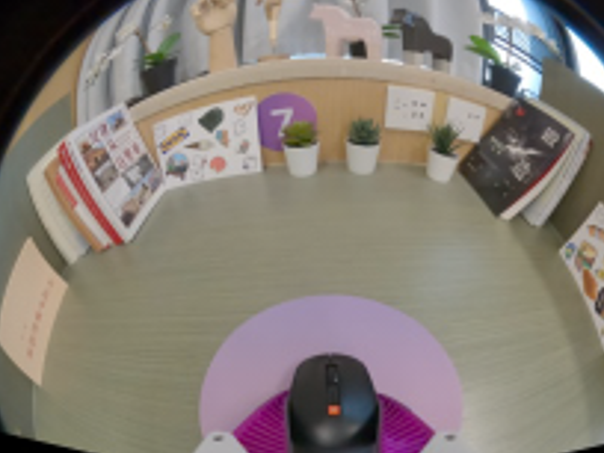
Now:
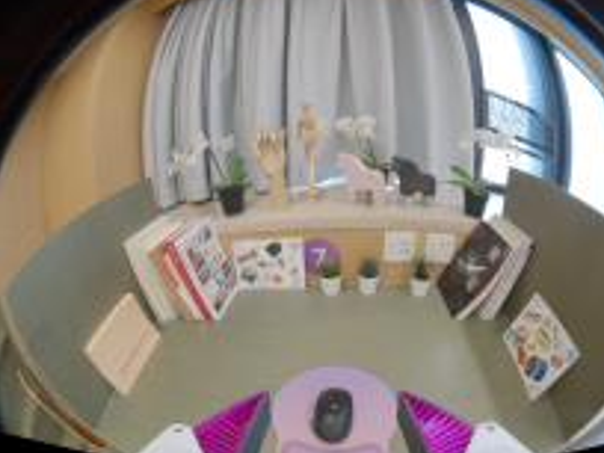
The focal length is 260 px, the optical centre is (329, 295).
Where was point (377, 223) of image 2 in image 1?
[375, 72]
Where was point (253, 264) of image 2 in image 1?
[182, 149]
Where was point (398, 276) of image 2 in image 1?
[405, 153]
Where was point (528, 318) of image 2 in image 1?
[593, 234]
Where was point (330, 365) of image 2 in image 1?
[311, 295]
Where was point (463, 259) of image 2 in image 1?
[500, 139]
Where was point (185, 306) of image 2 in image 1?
[88, 231]
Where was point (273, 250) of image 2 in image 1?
[211, 121]
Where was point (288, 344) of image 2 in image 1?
[230, 261]
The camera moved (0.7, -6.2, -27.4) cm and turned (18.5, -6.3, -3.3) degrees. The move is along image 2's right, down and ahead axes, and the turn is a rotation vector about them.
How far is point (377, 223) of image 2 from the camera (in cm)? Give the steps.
In image 1: (375, 72)
Lens distortion: too large to triangulate
Estimated depth ≈ 66.7 cm
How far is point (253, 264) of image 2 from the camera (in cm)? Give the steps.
In image 1: (182, 149)
Lens distortion: too large to triangulate
Estimated depth ≈ 74.4 cm
